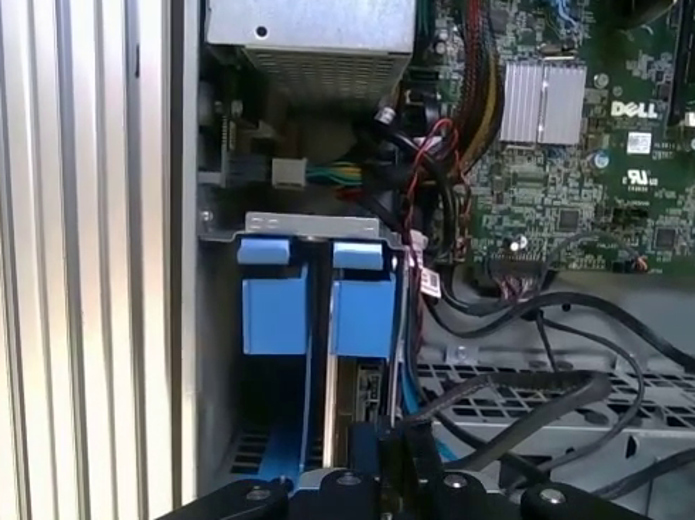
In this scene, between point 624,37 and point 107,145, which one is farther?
point 107,145

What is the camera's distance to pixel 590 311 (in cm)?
34.3

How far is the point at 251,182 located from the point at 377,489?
0.128 m

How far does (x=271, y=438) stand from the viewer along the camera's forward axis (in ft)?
0.909

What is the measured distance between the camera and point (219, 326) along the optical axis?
215mm

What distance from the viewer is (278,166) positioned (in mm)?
235

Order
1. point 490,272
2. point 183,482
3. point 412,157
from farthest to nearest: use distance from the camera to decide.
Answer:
point 490,272 > point 412,157 > point 183,482

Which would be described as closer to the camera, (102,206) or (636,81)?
(636,81)

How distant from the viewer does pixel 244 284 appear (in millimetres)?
186

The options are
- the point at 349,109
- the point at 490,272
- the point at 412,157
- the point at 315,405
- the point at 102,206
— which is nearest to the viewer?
the point at 315,405

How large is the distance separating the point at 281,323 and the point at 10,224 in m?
0.248

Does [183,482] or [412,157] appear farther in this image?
[412,157]

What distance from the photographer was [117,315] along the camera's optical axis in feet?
1.171

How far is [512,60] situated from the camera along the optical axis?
12.14 inches

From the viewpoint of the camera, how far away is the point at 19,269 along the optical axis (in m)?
0.350

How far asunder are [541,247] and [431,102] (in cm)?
10.6

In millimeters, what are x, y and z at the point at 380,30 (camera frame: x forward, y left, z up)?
(169, -10, 69)

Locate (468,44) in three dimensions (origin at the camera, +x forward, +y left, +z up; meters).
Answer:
(0.242, -0.052, 0.092)

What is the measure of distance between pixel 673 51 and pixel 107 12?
1.061 ft

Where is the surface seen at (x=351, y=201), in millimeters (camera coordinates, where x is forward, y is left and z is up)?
(276, -2, 28)

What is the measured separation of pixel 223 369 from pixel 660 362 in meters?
0.264

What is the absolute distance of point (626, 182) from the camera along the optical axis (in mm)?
320

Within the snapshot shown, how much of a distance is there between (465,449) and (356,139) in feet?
0.551
